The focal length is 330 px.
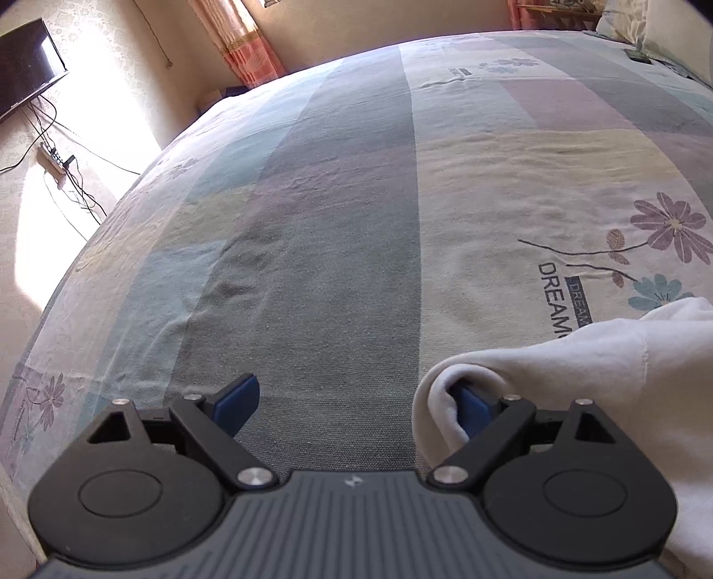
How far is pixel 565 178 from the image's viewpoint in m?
0.278

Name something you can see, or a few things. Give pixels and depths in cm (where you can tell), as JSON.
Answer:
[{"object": "patchwork bedsheet", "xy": [339, 214], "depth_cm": 34.5}, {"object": "wall television", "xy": [22, 89]}, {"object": "power strip", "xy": [54, 158]}]

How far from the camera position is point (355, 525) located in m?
0.048

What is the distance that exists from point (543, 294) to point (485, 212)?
0.333ft

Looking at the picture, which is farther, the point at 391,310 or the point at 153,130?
the point at 153,130

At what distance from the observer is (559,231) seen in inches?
9.63

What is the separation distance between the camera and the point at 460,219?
28.4 cm

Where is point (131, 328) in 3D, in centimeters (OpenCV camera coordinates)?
(-28.5, 3.4, 35.8)

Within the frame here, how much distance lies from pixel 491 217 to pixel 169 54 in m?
2.451

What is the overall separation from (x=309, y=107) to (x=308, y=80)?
0.405 m

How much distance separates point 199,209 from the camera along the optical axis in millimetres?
483

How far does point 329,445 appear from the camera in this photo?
20.0cm

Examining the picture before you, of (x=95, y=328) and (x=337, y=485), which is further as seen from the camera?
(x=95, y=328)

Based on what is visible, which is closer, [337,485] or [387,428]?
[337,485]

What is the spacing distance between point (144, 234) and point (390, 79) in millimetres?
619

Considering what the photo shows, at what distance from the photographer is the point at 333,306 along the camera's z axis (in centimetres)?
27.0

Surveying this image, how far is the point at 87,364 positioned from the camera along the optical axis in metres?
0.355

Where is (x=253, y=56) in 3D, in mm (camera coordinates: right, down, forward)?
(-642, -1592, 1659)
